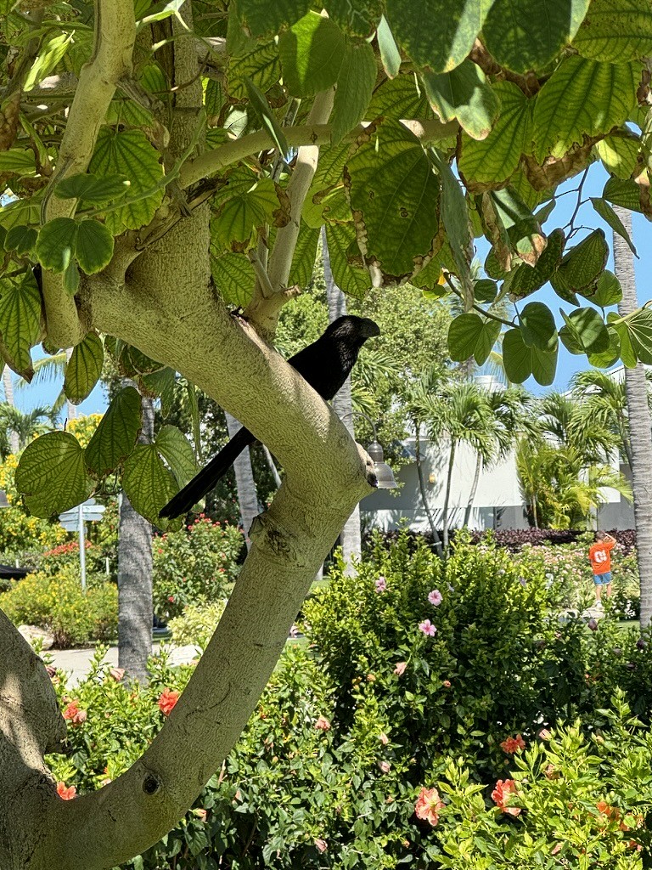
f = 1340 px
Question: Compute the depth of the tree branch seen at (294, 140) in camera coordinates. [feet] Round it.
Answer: About 6 ft

